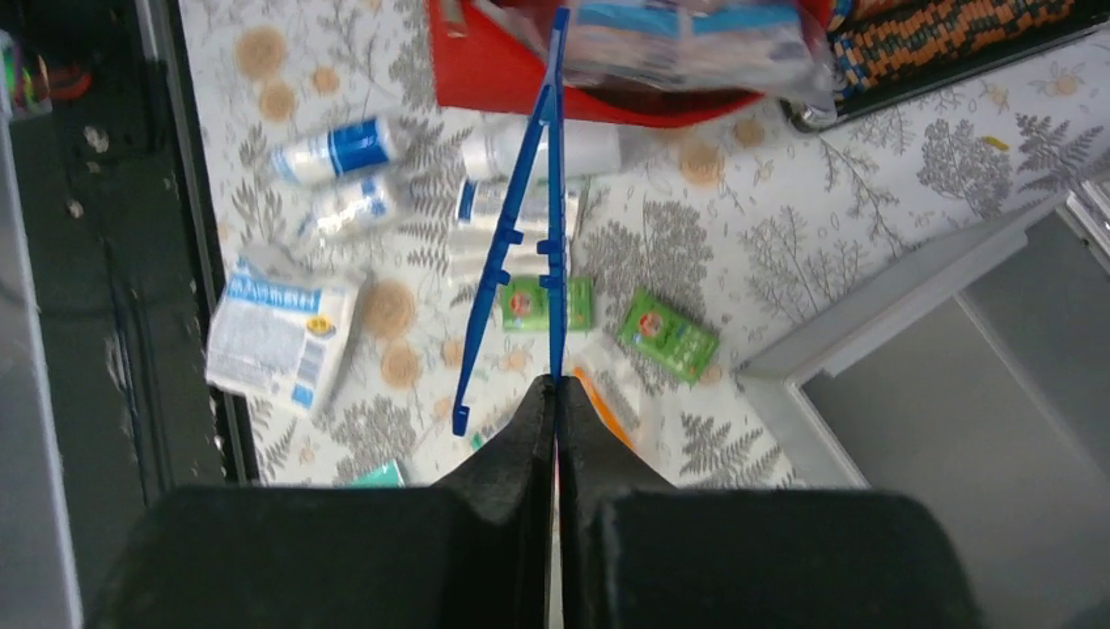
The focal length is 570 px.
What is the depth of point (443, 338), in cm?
39.4
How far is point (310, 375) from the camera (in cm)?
38.2
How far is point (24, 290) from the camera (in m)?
0.415
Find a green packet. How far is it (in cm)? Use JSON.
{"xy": [660, 333], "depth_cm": 36.3}
